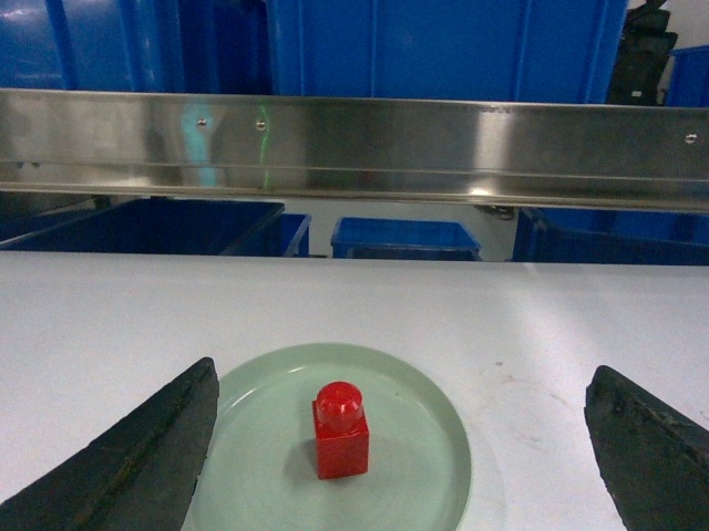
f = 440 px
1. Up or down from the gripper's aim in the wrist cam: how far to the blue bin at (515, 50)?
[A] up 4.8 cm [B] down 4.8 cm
A
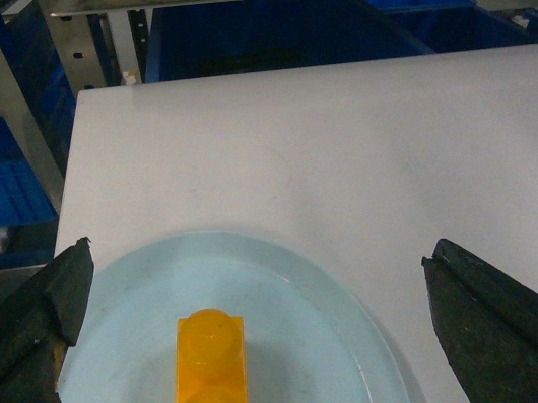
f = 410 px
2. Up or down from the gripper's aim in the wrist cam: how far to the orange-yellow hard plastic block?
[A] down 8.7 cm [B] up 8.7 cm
A
